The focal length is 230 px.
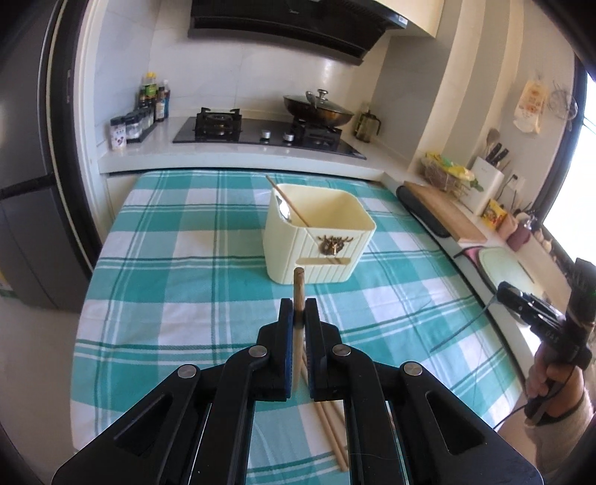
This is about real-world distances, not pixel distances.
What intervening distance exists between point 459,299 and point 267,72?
1238mm

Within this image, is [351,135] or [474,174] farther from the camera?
[351,135]

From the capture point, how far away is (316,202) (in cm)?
43.2

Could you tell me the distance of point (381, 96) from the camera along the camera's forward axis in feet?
3.43

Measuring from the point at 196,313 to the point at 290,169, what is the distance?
557mm

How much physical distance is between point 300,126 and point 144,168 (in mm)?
660

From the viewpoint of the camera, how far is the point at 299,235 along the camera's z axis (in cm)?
33.0

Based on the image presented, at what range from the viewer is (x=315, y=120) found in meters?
0.83

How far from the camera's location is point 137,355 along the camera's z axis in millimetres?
233

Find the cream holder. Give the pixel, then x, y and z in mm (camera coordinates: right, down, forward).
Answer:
[317, 246], at (32, -1, 348)

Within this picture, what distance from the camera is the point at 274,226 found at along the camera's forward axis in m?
0.34

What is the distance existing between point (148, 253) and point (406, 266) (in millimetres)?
559

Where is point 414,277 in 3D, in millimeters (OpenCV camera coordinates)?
(275, 70, 485)

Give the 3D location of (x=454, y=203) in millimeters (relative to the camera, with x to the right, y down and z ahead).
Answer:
(683, -188, 811)

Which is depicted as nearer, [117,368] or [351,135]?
[117,368]

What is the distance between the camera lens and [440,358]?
329 millimetres

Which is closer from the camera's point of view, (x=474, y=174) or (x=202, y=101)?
(x=474, y=174)

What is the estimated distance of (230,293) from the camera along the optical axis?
1.156ft

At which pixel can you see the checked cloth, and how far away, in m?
[179,276], 0.349 m
